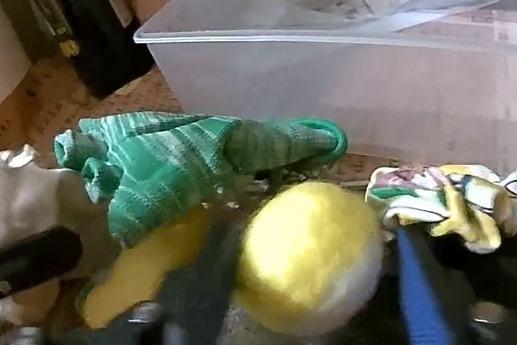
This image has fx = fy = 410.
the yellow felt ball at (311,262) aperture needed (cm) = 3.7
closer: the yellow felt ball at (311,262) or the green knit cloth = yellow felt ball
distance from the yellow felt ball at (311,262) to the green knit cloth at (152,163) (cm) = 6.7
